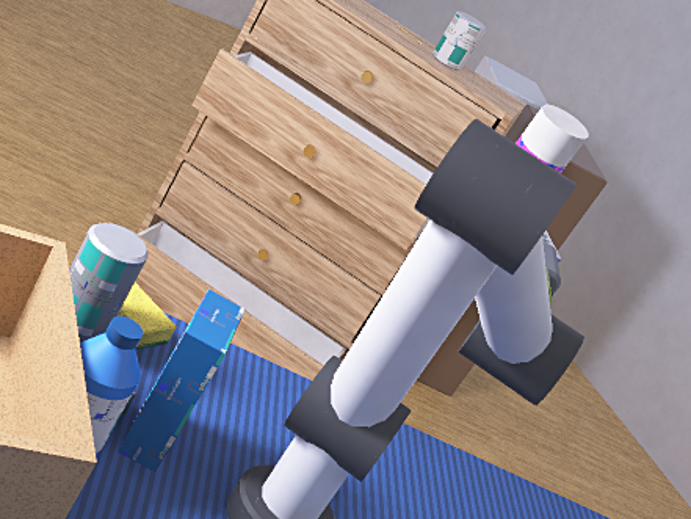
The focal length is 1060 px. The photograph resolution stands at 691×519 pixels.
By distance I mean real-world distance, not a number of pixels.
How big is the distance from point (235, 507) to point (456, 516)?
0.323 m

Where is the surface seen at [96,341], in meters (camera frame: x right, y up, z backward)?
(-0.219, -0.072, -0.919)

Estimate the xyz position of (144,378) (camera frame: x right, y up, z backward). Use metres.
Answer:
(-0.214, -0.127, -1.117)

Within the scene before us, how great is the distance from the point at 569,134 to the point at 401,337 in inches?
16.17

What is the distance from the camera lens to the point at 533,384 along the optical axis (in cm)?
97.3

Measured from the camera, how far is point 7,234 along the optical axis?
0.982 m

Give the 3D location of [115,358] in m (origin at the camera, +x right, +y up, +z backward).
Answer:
(-0.200, -0.086, -0.910)

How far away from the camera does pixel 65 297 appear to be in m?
0.945

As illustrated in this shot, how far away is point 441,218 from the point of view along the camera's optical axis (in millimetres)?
771

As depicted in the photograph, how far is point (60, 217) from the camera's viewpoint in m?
2.676

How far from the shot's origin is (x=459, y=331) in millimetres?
2871

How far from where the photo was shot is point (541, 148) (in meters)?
1.168

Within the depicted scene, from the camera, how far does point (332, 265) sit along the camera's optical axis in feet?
8.120

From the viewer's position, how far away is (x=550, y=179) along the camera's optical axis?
75.4 centimetres
